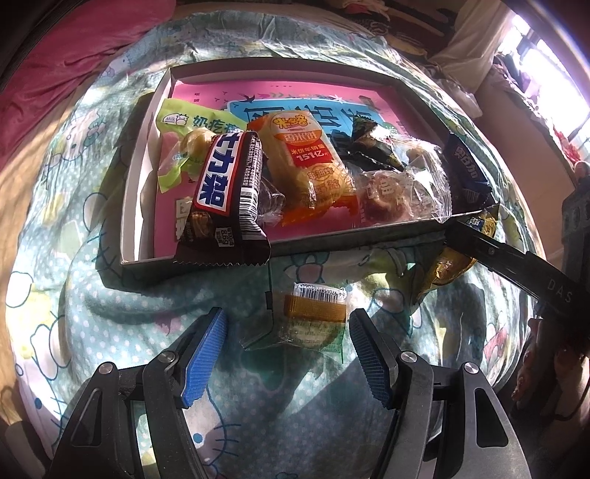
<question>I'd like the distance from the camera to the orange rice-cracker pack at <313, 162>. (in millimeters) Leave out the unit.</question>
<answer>130</answer>
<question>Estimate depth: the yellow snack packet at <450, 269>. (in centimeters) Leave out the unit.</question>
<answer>13.0</answer>
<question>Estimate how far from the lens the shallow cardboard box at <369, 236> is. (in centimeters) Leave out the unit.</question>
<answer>12.4</answer>
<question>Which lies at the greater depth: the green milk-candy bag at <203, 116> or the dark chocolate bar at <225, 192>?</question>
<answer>green milk-candy bag</answer>
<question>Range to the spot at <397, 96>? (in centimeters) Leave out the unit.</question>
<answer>23.2</answer>
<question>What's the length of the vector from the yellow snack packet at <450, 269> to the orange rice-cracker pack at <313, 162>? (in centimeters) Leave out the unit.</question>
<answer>11.7</answer>
